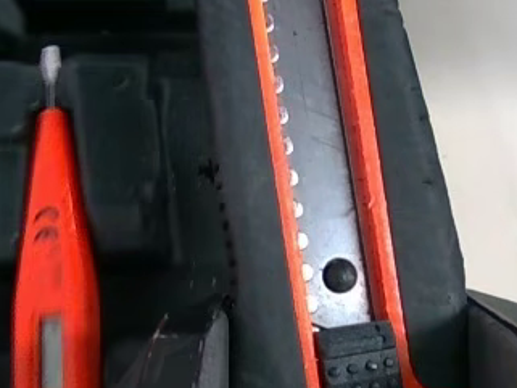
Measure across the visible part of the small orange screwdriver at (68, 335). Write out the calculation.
True span ≈ 1.8 cm
Opposite edges: (13, 335), (100, 335)
Span in pixels = 100 - 13 = 87 px
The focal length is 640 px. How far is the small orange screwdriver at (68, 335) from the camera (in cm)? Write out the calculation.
Distance = focal length × true span / span in pixels = 640 × 1.8 / 87 = 13.2 cm
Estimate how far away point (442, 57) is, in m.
0.201
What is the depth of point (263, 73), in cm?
10.5
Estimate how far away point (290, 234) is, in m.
0.099
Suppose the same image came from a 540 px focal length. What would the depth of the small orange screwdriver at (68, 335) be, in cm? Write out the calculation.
Distance = focal length × true span / span in pixels = 540 × 1.8 / 87 = 11.2 cm
